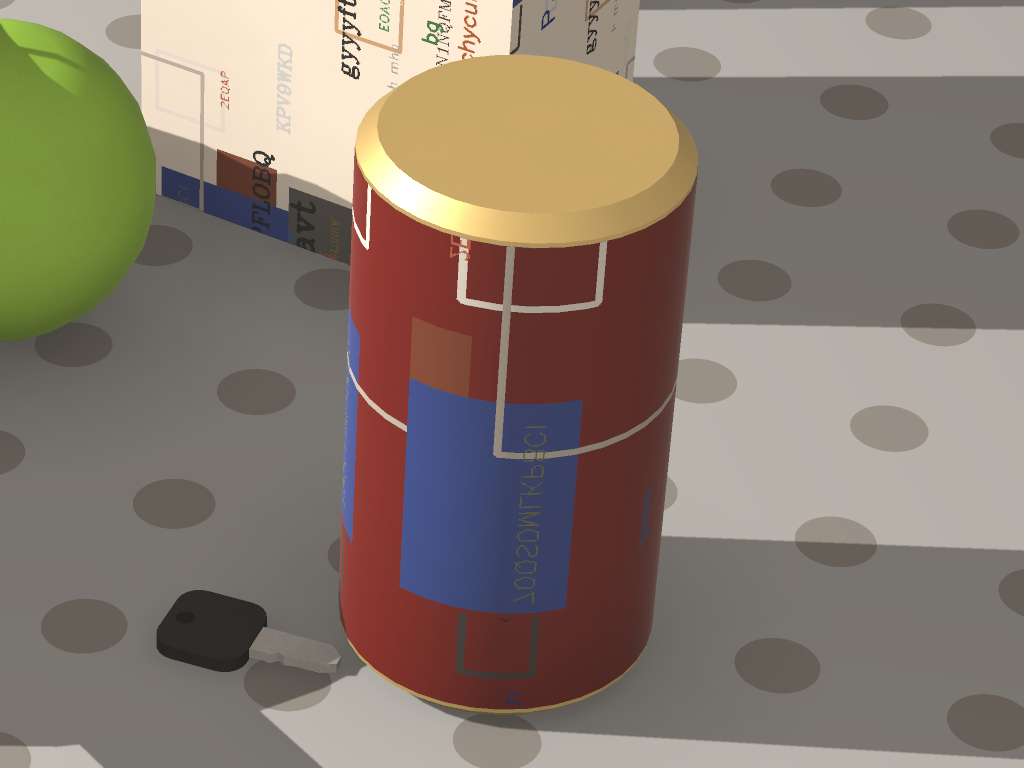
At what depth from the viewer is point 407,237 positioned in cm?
67.7

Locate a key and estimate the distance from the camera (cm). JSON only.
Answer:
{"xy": [234, 636], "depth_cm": 74.9}

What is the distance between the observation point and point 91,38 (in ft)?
3.122

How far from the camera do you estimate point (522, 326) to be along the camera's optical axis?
678 millimetres

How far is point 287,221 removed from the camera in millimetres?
873

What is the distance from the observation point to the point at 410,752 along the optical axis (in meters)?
0.728

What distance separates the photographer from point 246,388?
0.827 metres

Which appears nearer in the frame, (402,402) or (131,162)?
(402,402)

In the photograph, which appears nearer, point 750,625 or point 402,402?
point 402,402

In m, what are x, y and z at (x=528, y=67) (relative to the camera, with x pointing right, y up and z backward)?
(0.003, 0.062, -0.711)

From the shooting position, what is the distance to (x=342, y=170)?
0.856 metres

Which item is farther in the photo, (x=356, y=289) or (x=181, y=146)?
(x=181, y=146)

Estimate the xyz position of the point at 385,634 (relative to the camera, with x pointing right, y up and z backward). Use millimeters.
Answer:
(-26, -51, -733)

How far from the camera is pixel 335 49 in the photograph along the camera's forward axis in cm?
83.8

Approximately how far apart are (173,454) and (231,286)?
0.068 metres

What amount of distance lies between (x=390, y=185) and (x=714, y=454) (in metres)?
0.163

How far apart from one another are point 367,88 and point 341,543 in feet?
0.453

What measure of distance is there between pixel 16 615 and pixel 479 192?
0.153 meters
